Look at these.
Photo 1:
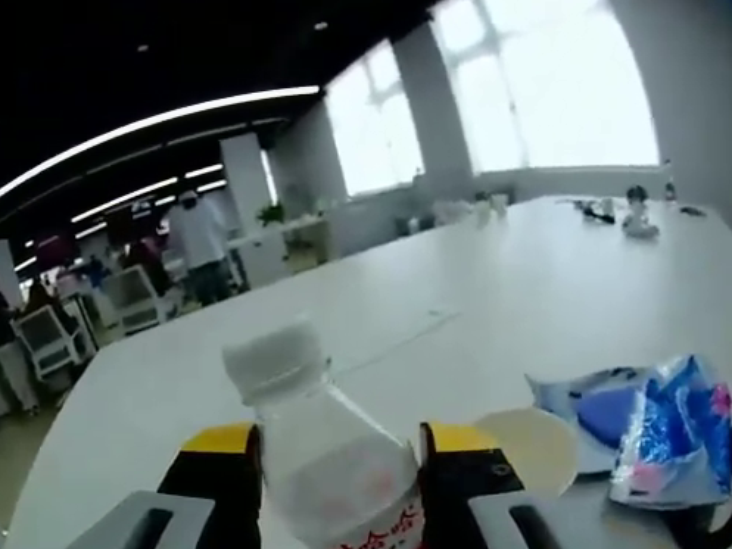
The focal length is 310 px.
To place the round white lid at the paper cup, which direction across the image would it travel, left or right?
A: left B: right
B: right
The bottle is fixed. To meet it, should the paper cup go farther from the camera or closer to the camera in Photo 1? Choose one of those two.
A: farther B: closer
B: closer
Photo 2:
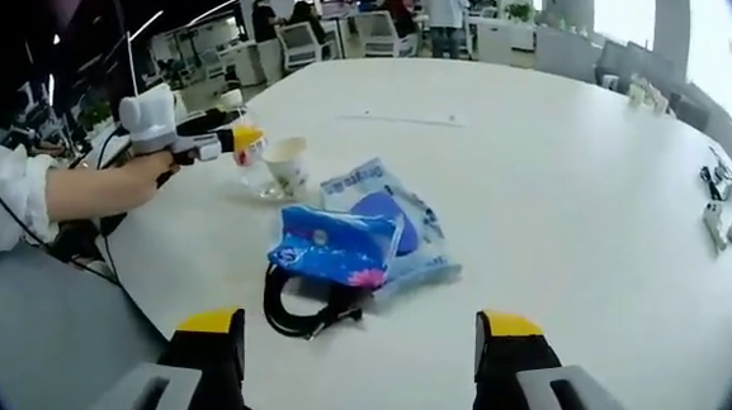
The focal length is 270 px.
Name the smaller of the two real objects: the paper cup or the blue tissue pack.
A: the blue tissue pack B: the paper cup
B: the paper cup
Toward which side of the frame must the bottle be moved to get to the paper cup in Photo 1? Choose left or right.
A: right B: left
A: right
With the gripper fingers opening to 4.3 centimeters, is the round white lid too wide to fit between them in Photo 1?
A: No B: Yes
A: No
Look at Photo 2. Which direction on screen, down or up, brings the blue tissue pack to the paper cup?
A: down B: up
B: up
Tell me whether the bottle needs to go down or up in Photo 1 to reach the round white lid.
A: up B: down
A: up
